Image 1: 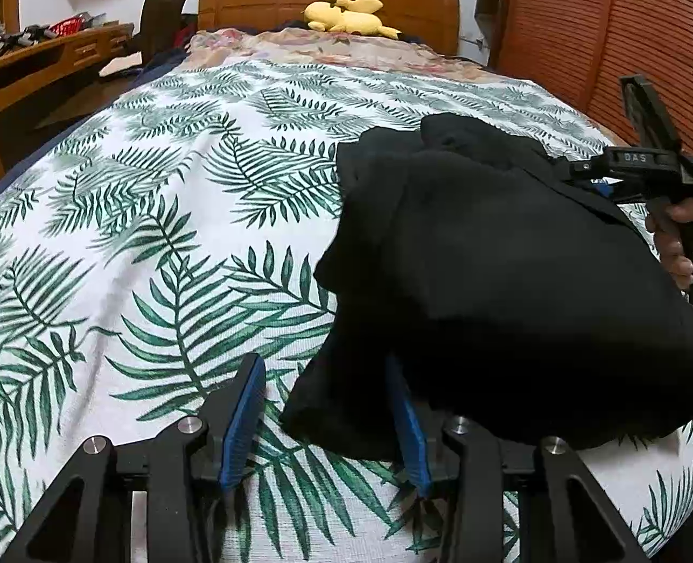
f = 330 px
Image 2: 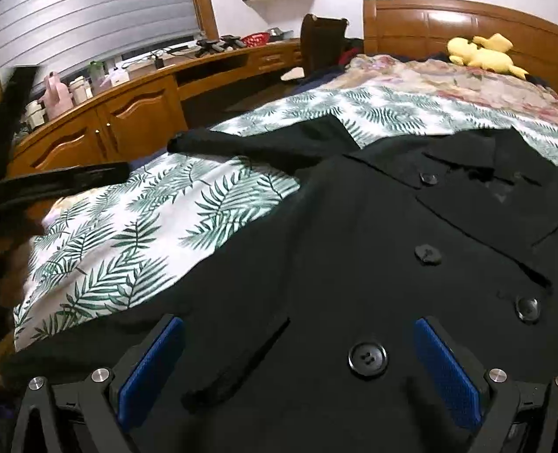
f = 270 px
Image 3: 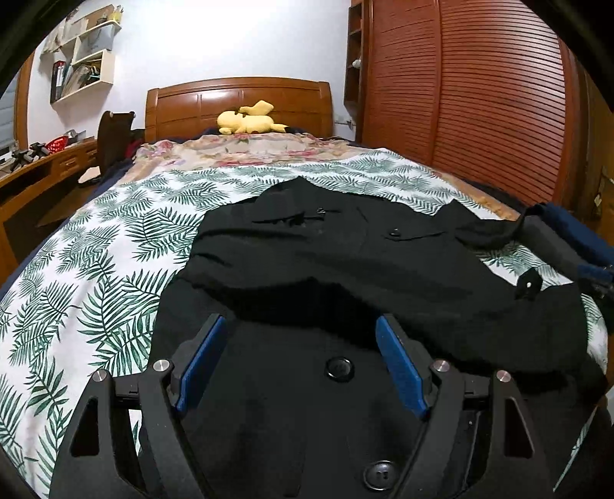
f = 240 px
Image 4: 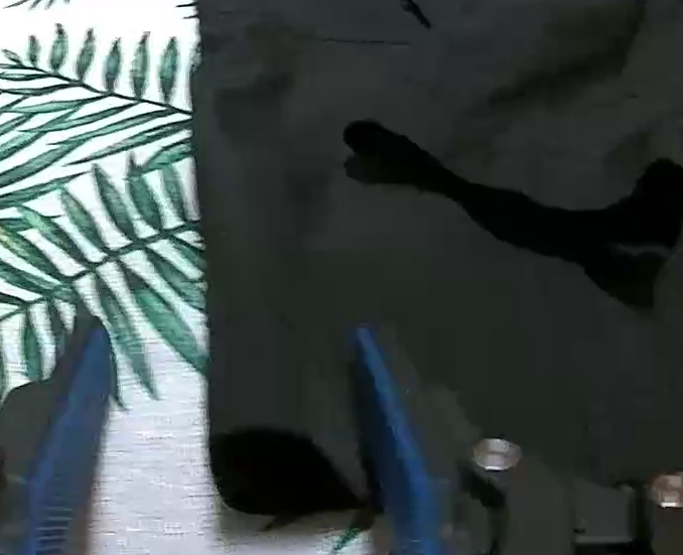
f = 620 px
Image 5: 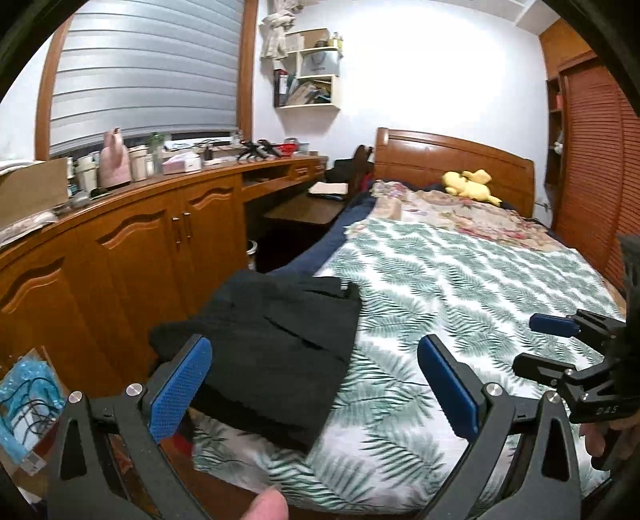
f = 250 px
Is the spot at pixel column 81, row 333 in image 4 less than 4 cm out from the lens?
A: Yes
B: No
B
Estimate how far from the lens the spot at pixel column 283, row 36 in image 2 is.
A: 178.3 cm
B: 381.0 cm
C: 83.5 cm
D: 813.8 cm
A
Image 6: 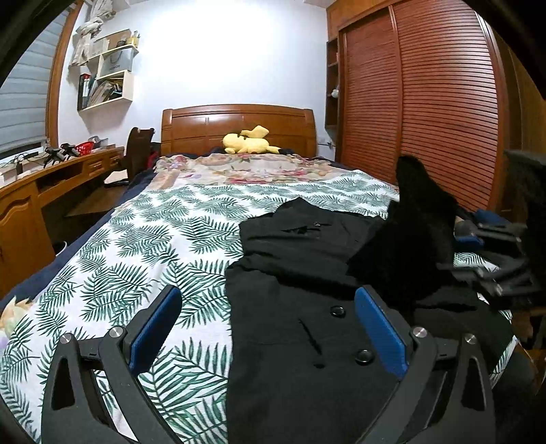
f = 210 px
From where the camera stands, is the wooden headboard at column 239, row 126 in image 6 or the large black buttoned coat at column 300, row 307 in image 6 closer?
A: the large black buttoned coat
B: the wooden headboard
A
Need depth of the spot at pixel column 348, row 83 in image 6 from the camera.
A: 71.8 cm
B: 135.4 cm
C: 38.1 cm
B
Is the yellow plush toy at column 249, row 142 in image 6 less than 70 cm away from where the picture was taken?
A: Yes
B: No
B
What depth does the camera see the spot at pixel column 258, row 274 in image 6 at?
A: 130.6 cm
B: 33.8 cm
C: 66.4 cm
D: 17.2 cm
B
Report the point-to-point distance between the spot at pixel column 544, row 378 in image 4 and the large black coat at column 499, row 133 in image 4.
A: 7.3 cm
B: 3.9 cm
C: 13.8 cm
A
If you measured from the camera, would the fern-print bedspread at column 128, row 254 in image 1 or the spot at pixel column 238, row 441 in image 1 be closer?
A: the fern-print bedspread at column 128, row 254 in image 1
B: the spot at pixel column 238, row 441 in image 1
B
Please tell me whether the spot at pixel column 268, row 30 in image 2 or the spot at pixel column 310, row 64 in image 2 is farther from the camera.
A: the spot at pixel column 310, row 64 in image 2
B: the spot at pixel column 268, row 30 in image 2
B
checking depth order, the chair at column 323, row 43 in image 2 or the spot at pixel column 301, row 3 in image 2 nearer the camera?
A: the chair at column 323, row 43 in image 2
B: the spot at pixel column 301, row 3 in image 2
A
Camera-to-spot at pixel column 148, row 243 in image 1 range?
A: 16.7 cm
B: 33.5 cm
A
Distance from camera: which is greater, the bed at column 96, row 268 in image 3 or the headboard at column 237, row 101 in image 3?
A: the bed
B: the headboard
B
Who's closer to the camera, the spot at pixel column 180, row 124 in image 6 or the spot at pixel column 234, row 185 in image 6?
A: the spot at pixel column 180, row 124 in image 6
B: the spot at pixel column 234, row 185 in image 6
B
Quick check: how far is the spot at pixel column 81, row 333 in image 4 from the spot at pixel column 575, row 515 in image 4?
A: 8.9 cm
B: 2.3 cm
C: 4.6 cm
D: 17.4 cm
A
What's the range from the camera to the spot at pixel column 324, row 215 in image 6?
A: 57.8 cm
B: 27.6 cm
A
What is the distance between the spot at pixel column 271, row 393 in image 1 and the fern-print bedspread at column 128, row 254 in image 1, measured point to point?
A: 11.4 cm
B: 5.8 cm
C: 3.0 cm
A
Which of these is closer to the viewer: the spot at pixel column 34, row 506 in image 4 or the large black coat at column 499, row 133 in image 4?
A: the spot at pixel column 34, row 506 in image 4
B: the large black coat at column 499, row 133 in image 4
A
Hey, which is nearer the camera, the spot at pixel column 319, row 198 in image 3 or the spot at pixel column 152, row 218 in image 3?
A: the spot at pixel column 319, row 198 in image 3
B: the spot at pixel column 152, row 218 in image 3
B
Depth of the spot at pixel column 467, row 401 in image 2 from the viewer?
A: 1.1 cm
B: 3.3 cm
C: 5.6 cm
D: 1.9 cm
C
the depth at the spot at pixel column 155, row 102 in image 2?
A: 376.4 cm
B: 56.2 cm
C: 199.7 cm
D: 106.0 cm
D
